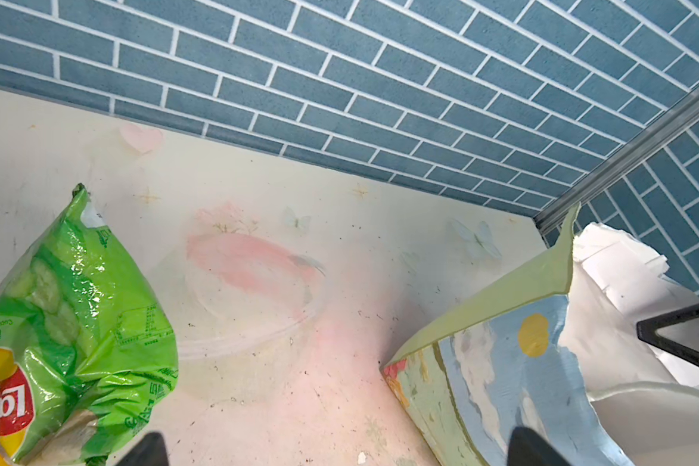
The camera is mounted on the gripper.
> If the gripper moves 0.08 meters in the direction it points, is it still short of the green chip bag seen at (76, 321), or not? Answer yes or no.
yes
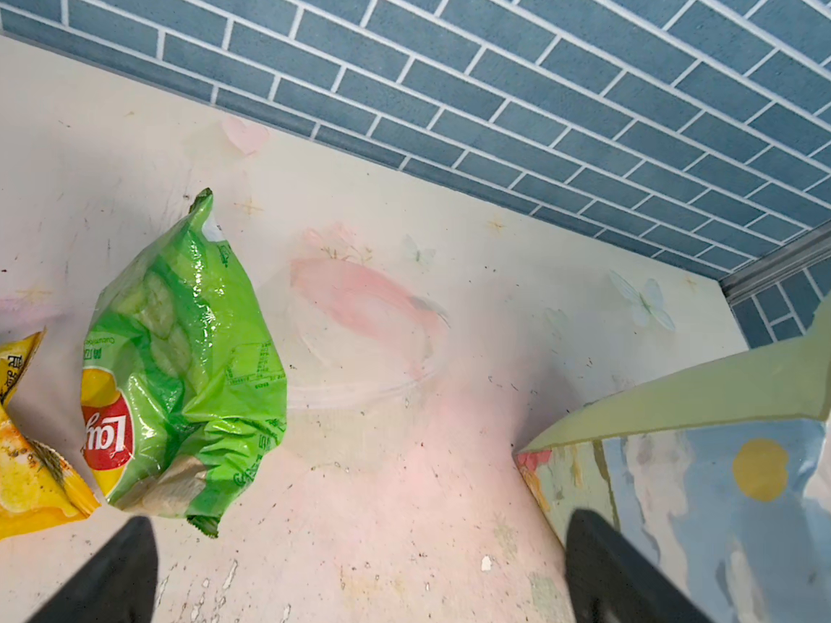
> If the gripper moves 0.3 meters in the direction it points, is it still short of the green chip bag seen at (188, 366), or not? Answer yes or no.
no
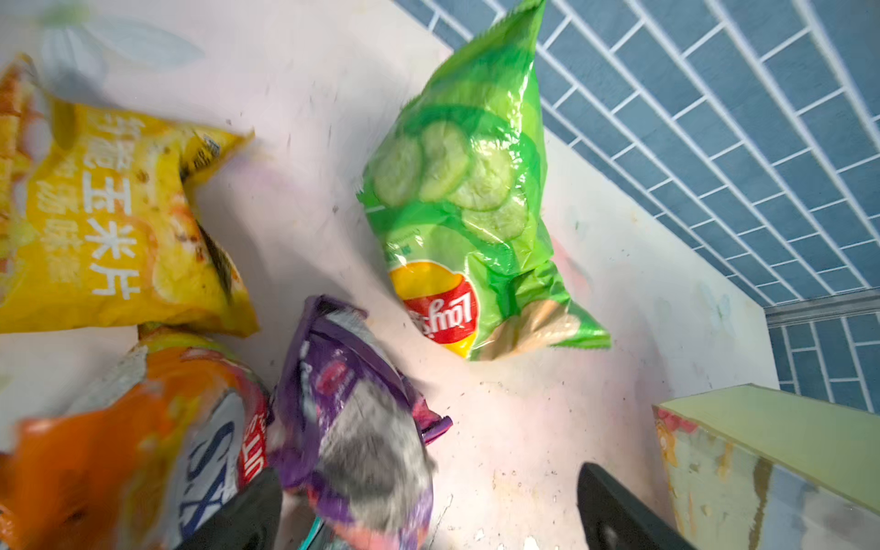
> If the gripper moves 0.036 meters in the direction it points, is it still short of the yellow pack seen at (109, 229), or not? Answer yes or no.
yes
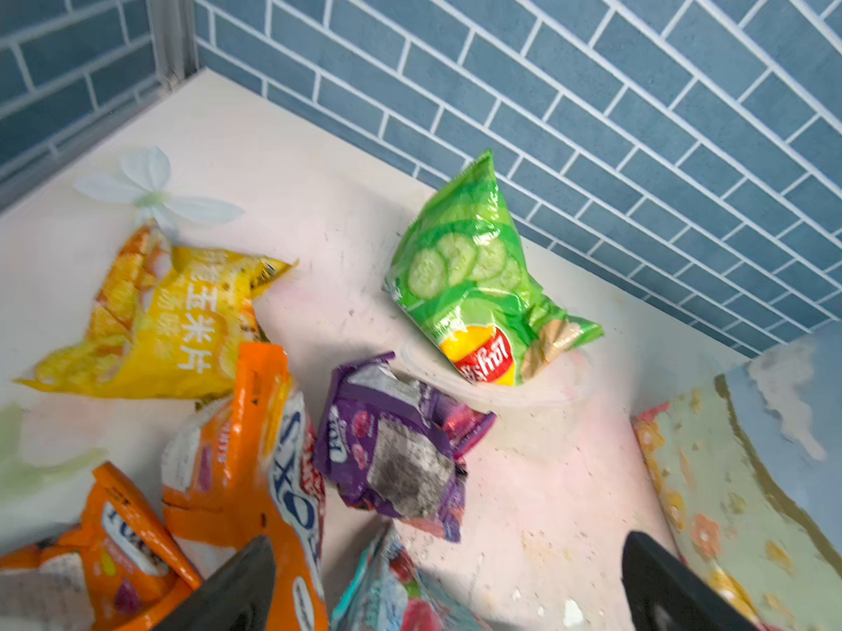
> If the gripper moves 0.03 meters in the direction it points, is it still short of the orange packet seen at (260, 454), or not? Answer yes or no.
yes
